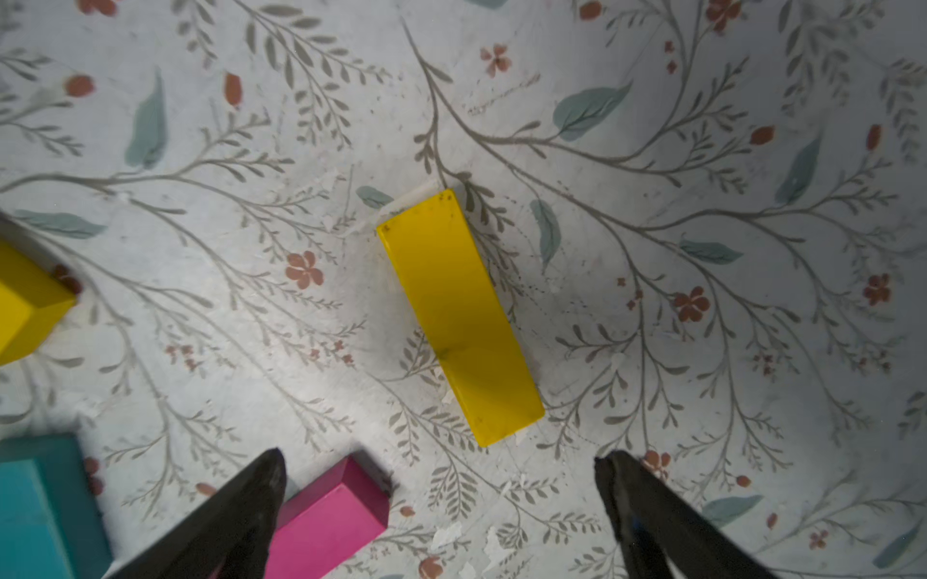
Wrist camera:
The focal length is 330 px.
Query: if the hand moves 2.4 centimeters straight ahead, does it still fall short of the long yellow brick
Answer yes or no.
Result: yes
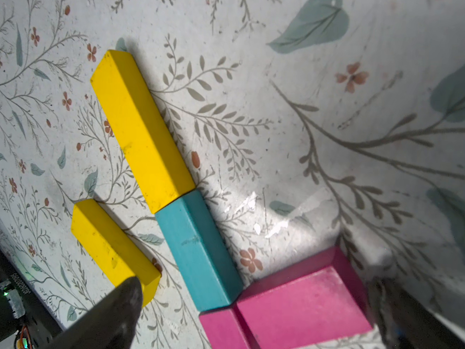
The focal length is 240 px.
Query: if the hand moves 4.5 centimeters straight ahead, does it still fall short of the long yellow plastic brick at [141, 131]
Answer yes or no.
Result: yes
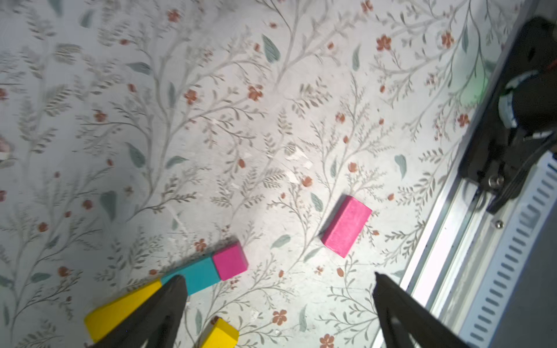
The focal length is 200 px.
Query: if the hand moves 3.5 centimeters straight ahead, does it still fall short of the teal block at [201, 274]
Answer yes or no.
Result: yes
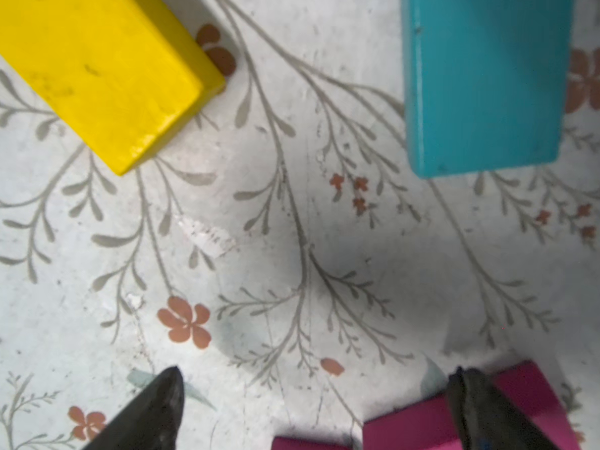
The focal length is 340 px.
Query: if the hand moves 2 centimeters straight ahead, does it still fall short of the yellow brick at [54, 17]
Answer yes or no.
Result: no
